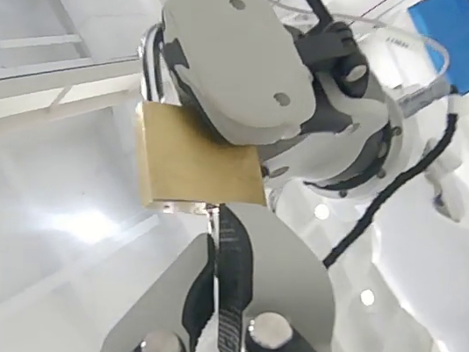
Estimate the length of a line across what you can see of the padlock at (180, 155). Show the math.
True size ≈ 3.9 cm
Endpoints: (136, 157), (256, 152)
Size in pixels = √((256 − 136)² + (157 − 152)²) = 120 px
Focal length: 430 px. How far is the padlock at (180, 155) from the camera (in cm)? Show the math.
Depth = focal length × true size ÷ size in pixels = 430 × 3.9 ÷ 120 = 14.0 cm
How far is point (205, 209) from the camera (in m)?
0.132
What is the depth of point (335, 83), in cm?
16.9
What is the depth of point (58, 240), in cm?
322.1
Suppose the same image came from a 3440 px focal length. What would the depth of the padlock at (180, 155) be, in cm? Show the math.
Depth = focal length × true size ÷ size in pixels = 3440 × 3.9 ÷ 120 = 111.8 cm
